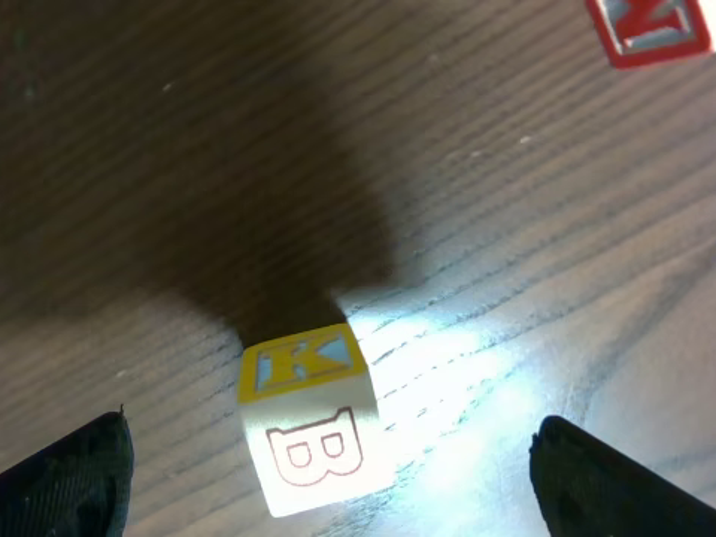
**How far sideways must you move the gripper to be aligned with the block located at (315, 433)?**
Something like 0.1 inches to the left.

